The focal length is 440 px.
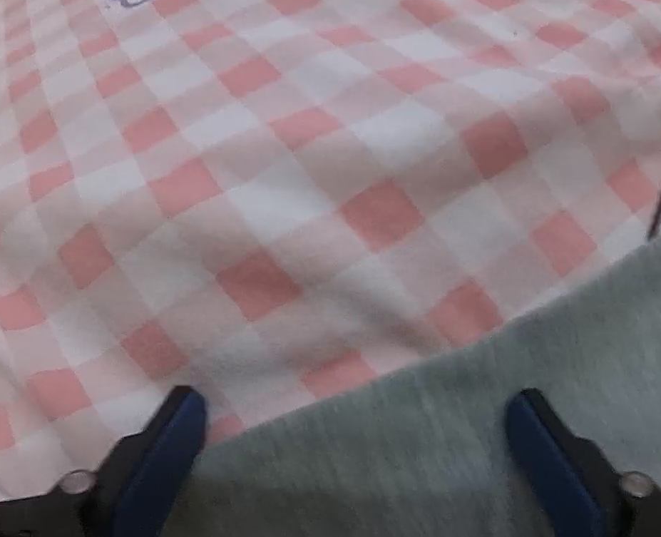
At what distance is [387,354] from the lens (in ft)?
0.333

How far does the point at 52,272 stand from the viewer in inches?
4.38

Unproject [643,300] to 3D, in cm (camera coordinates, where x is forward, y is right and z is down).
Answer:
(9.5, 8.3, 0.8)

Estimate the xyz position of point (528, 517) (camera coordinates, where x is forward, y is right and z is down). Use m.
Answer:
(0.083, 0.046, 0.059)

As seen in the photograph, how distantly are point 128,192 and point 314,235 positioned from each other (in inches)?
2.22

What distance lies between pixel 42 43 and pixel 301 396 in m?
0.202

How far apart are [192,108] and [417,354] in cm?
9.9

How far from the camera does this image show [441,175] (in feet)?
0.369

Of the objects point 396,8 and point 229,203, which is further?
point 396,8

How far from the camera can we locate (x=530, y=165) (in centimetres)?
11.3

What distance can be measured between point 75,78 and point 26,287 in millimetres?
89

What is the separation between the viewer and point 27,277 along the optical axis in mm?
111

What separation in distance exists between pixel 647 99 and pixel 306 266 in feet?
0.445

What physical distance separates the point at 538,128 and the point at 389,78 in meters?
0.048

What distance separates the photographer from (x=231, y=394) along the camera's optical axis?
0.333 ft

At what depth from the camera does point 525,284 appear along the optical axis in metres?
0.104

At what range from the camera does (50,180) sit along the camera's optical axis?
120 mm

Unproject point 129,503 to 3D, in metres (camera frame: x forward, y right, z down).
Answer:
(0.067, -0.038, 0.044)

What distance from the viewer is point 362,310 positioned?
0.104 meters

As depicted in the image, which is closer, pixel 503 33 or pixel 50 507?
pixel 50 507

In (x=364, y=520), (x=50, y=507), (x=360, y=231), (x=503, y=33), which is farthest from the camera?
(x=503, y=33)

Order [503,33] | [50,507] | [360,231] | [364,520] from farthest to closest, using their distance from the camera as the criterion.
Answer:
[503,33] > [360,231] > [364,520] > [50,507]

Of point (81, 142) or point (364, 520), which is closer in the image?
point (364, 520)
